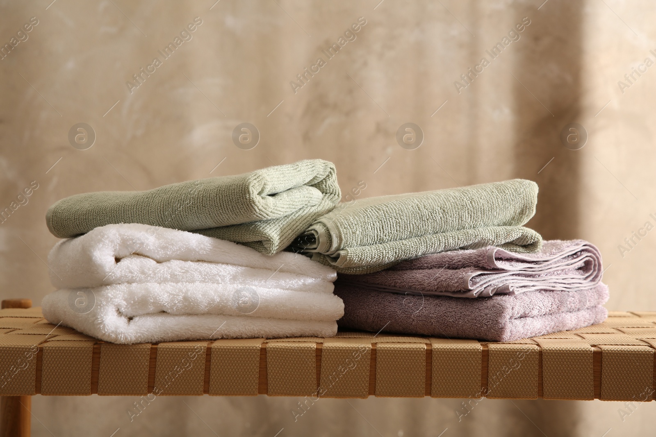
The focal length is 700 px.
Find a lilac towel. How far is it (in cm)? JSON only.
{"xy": [472, 313], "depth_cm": 76.1}
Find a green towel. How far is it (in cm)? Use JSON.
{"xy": [214, 206], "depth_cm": 74.9}
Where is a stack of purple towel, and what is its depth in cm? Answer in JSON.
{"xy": [480, 293], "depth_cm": 76.2}
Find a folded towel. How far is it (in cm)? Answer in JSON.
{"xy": [207, 301], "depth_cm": 74.1}
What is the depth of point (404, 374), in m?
0.725
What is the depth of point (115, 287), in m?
0.721
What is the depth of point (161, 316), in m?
0.739
